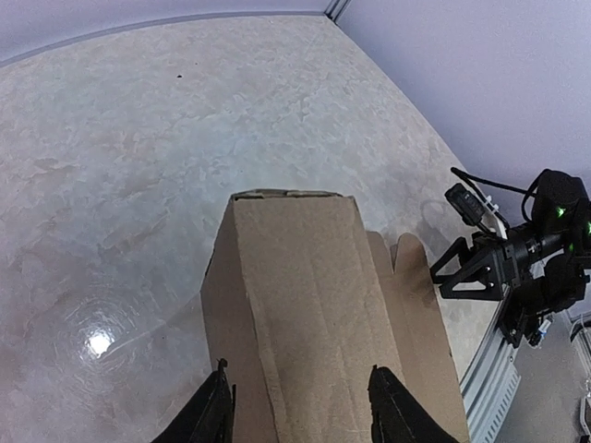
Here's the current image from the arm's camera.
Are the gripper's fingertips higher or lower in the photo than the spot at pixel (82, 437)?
higher
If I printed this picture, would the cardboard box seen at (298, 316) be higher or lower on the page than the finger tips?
higher
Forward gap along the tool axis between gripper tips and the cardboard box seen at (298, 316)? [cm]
3.6 cm
